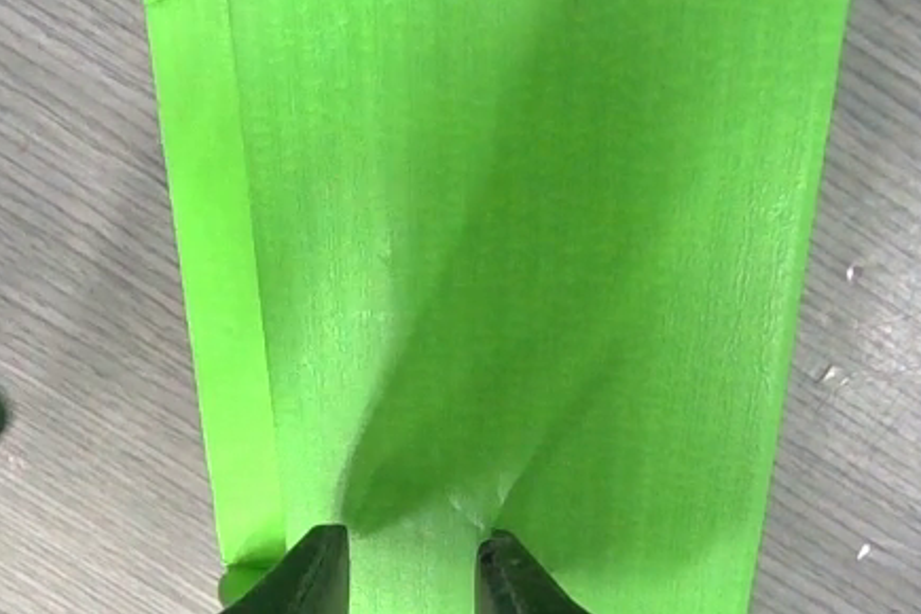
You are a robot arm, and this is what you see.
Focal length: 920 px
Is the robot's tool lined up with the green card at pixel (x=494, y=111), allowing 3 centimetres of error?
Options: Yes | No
No
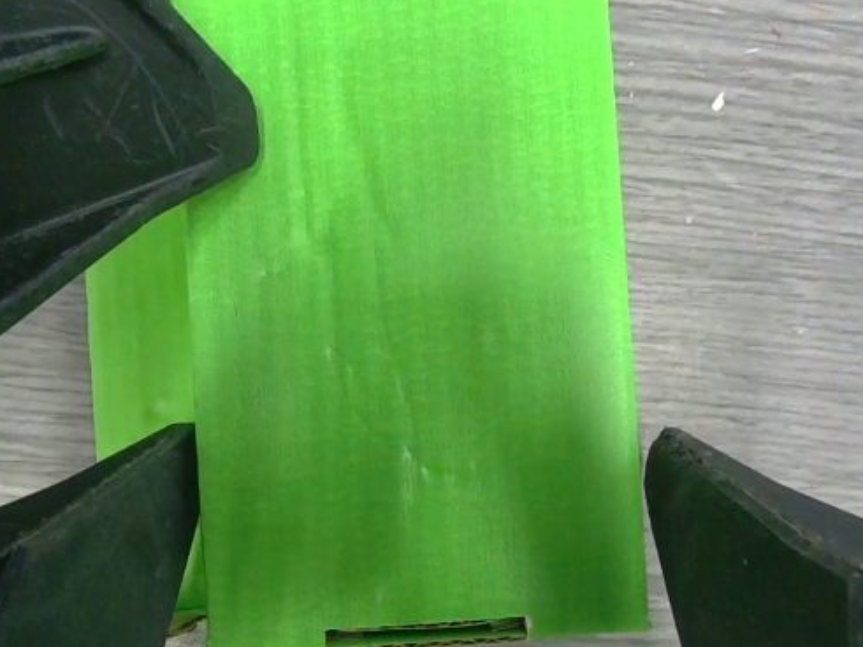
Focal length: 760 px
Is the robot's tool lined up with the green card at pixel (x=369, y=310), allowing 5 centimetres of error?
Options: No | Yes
Yes
